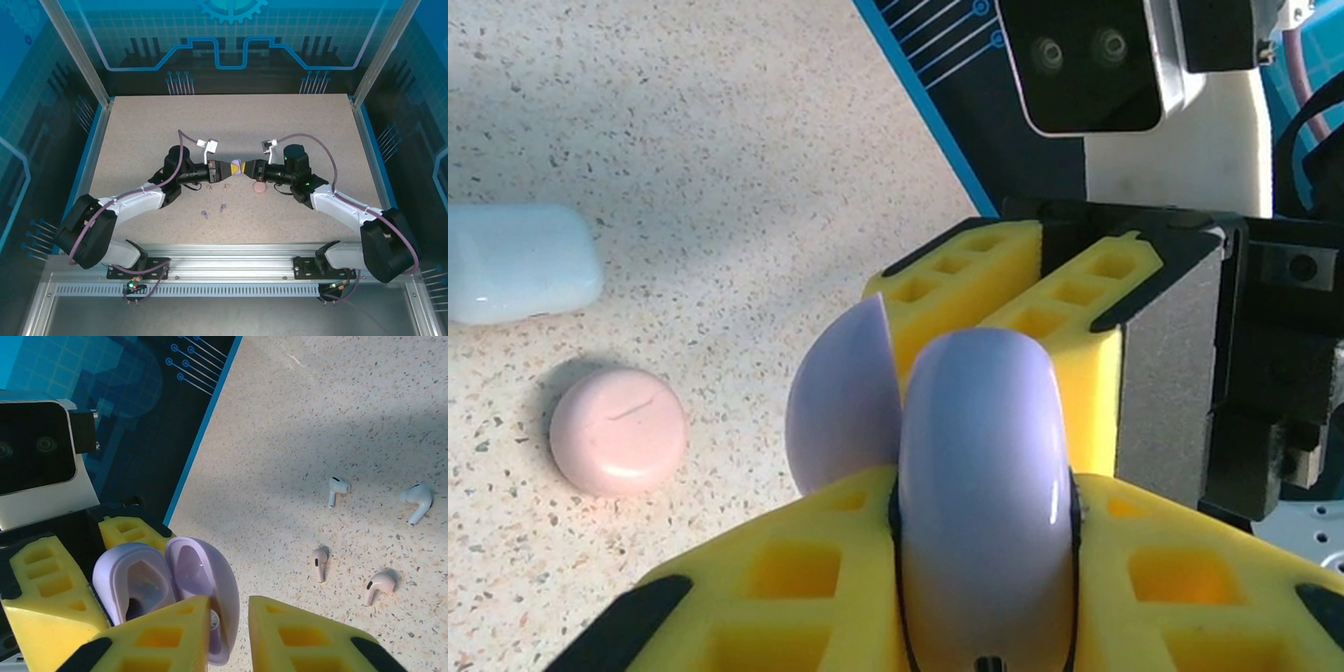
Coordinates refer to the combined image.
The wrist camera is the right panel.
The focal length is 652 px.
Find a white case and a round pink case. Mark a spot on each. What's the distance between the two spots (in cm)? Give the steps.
White case: pixel (515, 264), depth ≈ 23.2 cm
Round pink case: pixel (616, 427), depth ≈ 23.6 cm
Difference in the image plane ≈ 6.9 cm
Depth difference = 23.6 − 23.2 = 0.4 cm
Distance = √(difference in the image plane² + depth difference²) = √(6.9² + 0.4²) = 6.9 cm
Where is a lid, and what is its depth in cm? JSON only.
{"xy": [840, 398], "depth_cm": 9.4}
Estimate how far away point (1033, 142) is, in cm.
68.6
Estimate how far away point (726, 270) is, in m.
0.34
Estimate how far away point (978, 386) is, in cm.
7.4
